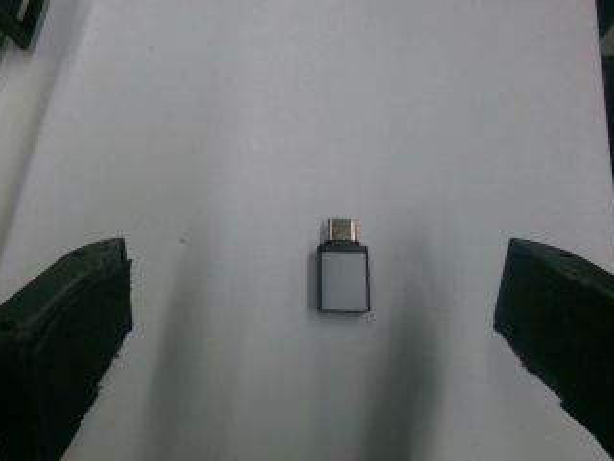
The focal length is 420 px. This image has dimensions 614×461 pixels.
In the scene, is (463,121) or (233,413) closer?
(233,413)

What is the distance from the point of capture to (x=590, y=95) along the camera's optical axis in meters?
0.15

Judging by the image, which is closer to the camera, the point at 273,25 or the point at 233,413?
the point at 233,413

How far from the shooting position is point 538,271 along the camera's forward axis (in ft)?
0.28

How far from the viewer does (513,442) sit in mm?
119

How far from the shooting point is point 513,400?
121mm

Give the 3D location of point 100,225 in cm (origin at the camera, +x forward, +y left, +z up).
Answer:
(11.9, 6.1, 0.1)

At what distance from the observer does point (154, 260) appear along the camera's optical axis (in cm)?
11.9

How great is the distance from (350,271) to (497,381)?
53mm

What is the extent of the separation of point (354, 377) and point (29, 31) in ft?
0.47

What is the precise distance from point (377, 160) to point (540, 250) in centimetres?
6.0

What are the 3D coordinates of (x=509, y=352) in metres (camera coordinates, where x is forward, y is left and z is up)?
(0.125, -0.058, -0.035)

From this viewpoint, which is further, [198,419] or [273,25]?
[273,25]

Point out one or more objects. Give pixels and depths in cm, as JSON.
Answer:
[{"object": "small grey USB adapter", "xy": [344, 279], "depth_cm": 11.7}]

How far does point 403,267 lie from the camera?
0.13m

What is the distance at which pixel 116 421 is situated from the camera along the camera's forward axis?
10.7 centimetres

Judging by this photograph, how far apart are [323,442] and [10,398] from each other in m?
0.08

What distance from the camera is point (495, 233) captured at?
133 millimetres
